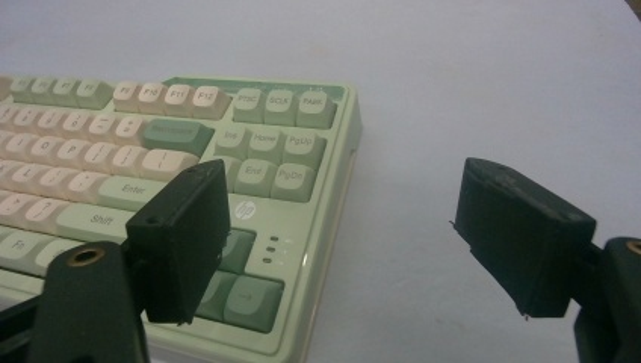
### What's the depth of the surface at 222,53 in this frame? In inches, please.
11.6 inches

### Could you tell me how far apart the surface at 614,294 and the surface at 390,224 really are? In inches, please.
4.5 inches

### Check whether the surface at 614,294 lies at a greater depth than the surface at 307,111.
Nope

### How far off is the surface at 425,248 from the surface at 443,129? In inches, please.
3.4 inches

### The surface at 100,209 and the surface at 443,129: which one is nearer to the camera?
The surface at 100,209

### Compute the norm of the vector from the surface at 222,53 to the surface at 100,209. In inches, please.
7.5 inches

